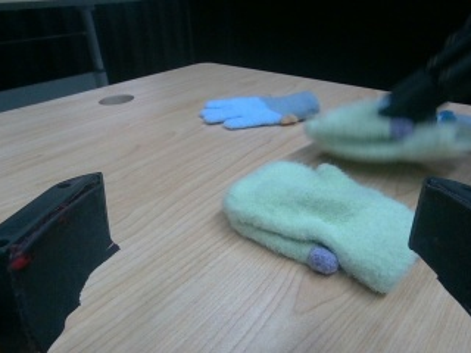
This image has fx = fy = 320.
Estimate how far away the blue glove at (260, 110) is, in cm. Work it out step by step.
True size: about 12.9 cm
Edge pixels: (202, 116), (318, 106)
Size in the image = sqrt((318 - 202)^2 + (116 - 106)^2) = 116 px
Distance = focal length * true size / size in the image = 320 * 12.9 / 116 = 35.6 cm
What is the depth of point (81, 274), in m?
0.079
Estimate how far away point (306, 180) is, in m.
0.205
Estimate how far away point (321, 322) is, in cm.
14.4
